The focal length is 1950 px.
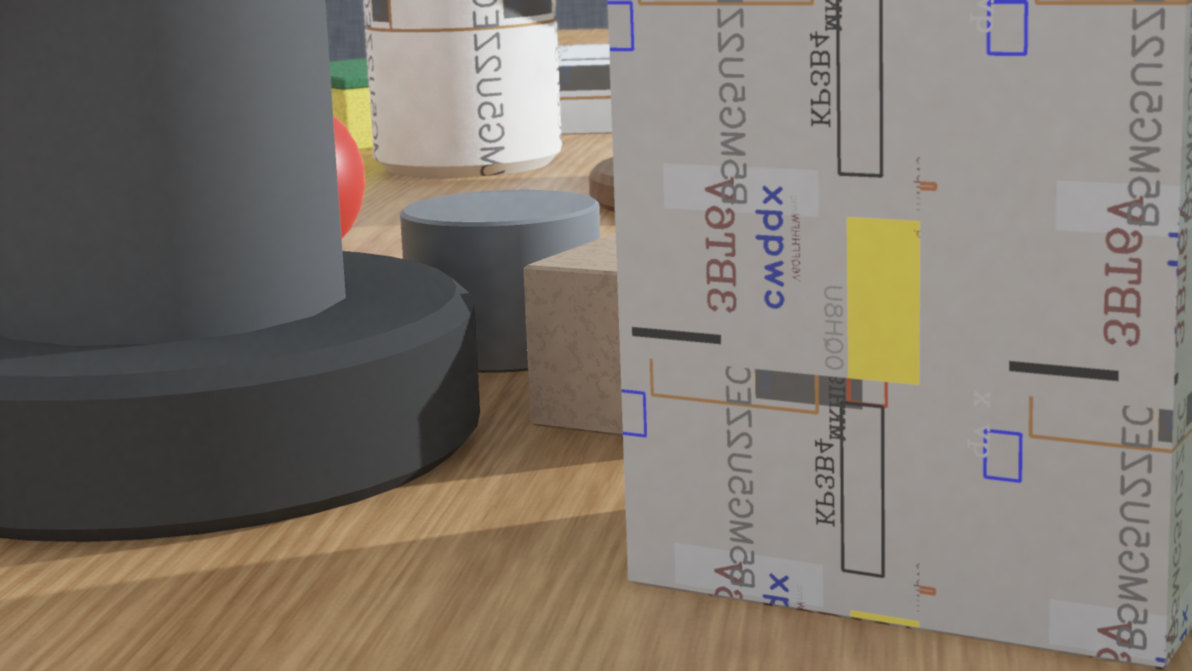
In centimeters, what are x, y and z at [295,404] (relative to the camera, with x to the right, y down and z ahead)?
(-6.2, 1.4, 40.0)

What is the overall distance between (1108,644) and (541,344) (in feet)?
0.593

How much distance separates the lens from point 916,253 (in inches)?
12.62

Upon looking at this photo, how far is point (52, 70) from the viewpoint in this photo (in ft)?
1.324

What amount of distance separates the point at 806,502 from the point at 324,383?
4.46 inches

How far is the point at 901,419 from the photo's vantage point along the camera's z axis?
329 mm

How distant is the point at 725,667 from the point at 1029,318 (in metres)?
0.076

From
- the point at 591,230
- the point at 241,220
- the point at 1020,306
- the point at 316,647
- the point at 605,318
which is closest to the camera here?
the point at 1020,306

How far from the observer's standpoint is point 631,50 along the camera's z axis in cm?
33.9

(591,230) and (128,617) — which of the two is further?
(591,230)

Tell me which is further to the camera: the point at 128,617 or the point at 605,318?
the point at 605,318

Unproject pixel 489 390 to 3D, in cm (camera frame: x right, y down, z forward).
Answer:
(-2.8, 1.4, 50.5)

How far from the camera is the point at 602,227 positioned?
73.1 cm

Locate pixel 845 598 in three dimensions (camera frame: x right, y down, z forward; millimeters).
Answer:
(44, 46, 341)

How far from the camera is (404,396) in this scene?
41.9 centimetres

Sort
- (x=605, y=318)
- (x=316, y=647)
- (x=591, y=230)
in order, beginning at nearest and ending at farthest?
(x=316, y=647)
(x=605, y=318)
(x=591, y=230)

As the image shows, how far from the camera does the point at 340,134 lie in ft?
2.202

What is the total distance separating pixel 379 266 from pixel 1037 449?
0.217 metres

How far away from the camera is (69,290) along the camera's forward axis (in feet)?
1.360

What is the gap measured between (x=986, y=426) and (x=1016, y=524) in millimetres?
17

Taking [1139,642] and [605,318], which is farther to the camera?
[605,318]

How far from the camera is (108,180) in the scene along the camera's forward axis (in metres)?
0.409

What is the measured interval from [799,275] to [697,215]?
0.021 m
